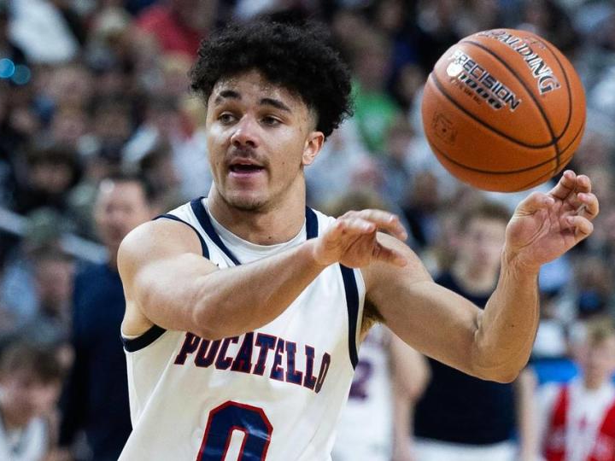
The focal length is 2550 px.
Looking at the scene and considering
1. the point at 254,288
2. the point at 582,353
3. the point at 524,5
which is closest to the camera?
the point at 254,288

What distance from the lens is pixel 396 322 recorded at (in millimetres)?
7222

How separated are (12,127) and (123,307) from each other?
21.5 feet

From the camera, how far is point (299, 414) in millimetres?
7012

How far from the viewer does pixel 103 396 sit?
11346 mm

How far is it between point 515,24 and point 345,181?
8472 mm

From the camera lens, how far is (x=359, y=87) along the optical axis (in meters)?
22.0

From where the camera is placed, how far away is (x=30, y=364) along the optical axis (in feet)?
42.7

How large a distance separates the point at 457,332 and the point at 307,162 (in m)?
0.88

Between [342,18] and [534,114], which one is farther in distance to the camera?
[342,18]

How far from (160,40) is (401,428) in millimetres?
9988

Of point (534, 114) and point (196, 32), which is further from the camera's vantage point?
point (196, 32)

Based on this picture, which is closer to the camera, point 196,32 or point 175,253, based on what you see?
point 175,253

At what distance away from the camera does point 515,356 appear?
6.73m

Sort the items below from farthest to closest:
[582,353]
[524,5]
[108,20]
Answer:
[524,5] > [108,20] > [582,353]

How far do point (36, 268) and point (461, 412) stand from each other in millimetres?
3594

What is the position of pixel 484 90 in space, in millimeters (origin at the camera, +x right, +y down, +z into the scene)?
(507, -399, 7292)

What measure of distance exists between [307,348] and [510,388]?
6579mm

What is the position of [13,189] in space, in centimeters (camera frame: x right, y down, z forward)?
(-200, -28, 1736)

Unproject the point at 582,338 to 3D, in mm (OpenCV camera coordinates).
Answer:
(1659, 651, 15355)

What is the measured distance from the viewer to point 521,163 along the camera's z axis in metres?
7.35

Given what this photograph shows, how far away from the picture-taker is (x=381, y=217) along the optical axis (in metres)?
5.72

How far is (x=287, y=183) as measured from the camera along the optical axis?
23.9ft
